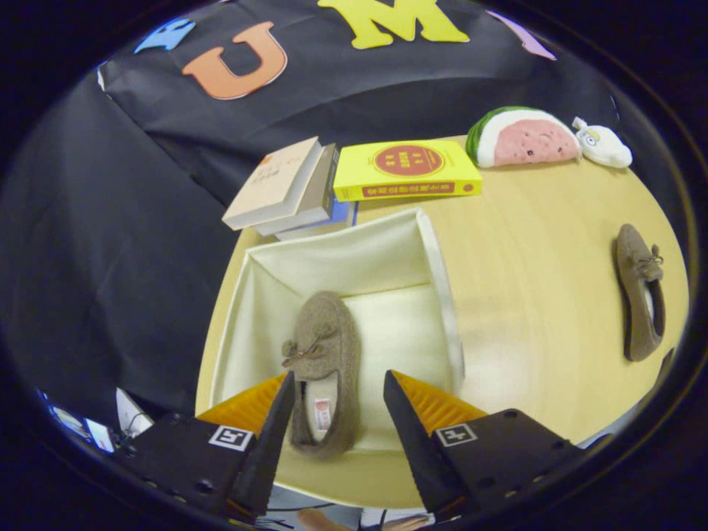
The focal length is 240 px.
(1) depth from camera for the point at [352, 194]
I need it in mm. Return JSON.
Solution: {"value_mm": 407}
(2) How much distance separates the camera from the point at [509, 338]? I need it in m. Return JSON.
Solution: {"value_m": 0.22}
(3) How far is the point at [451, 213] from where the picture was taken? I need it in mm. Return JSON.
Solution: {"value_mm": 372}
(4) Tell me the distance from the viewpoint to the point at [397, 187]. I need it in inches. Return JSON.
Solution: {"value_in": 15}
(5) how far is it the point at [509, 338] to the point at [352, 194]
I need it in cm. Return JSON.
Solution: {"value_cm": 36}
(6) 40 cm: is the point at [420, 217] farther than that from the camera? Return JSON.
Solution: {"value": false}
